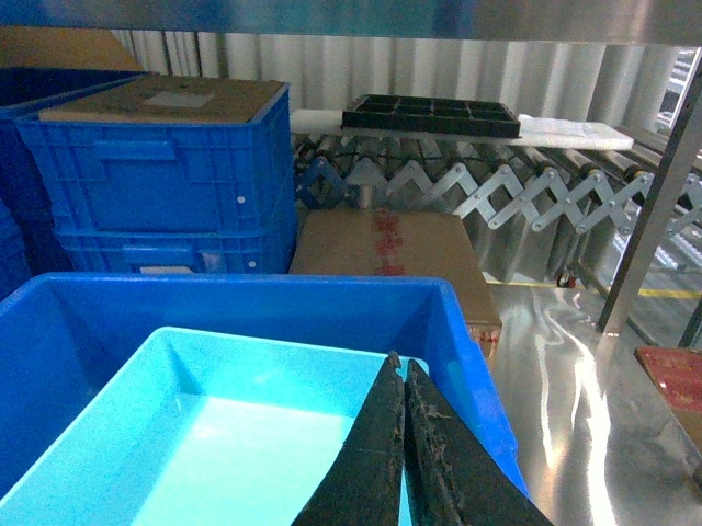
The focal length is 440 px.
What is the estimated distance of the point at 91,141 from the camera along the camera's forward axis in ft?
1.945

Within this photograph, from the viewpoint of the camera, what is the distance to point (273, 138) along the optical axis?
73.1cm

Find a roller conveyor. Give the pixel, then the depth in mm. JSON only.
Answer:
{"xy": [494, 181], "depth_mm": 1050}

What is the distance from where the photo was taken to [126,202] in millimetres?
637

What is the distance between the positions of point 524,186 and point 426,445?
107.2 centimetres

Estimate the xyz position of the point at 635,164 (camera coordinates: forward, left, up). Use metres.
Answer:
(1.048, -0.656, 0.258)

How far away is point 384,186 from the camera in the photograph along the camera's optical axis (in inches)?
41.86

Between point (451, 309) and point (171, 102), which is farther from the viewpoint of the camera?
point (171, 102)

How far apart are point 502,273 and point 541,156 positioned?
0.316 m

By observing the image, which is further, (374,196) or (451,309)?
(374,196)

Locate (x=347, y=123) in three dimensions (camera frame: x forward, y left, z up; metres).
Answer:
(1.103, 0.034, 0.375)

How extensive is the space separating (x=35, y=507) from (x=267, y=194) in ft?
1.555

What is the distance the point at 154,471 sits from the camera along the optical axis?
18.11 inches

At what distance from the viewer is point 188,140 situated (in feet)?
1.949

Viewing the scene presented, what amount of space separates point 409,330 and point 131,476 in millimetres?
334

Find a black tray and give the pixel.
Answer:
[433,113]

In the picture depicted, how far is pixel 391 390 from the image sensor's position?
0.085 meters

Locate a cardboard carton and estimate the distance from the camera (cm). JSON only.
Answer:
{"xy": [384, 258], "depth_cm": 90.8}

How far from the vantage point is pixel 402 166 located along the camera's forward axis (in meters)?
1.066

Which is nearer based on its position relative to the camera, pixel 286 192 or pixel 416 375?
pixel 416 375
